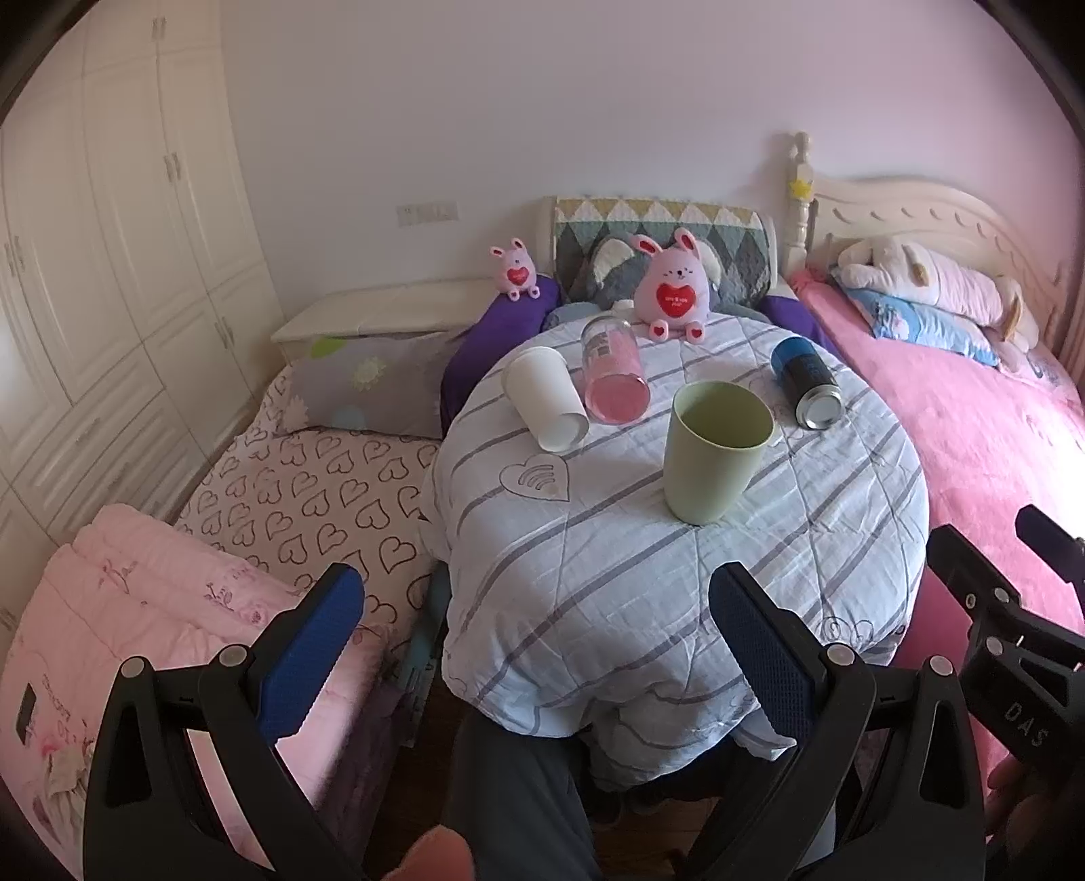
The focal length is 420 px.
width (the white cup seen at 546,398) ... 2.4 inches
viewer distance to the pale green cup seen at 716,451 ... 10.3 inches
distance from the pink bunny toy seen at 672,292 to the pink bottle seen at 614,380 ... 9.2 inches
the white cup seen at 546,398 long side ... 4.4 inches
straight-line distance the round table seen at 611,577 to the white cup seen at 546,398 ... 6.9 inches
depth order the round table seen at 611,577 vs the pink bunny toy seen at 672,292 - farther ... the pink bunny toy
